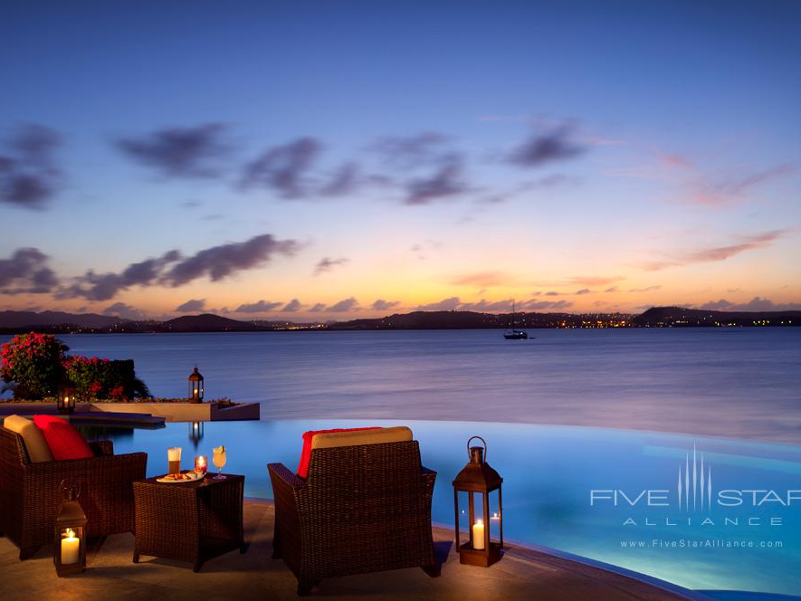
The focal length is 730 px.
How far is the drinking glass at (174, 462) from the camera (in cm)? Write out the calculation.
Edges: (174, 447), (174, 474)
Actual size ≈ 15.2 cm
Size in the image = 474 - 447 = 27 px
Depth = focal length · actual size / size in the image = 730 · 15.2 / 27 = 411.0 cm
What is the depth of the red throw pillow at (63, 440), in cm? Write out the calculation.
Edges: (33, 416), (93, 455)
Actual size ≈ 40.4 cm
Size in the image = √((93 - 33)² + (455 - 416)²) = 72 px
Depth = focal length · actual size / size in the image = 730 · 40.4 / 72 = 409.6 cm
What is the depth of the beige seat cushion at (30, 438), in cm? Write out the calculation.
Edges: (10, 415), (48, 461)
Actual size ≈ 32.8 cm
Size in the image = √((48 - 10)² + (461 - 415)²) = 60 px
Depth = focal length · actual size / size in the image = 730 · 32.8 / 60 = 399.1 cm
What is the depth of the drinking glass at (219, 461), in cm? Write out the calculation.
Edges: (218, 446), (220, 473)
Actual size ≈ 15.1 cm
Size in the image = √((220 - 218)² + (473 - 446)²) = 27 px
Depth = focal length · actual size / size in the image = 730 · 15.1 / 27 = 408.3 cm
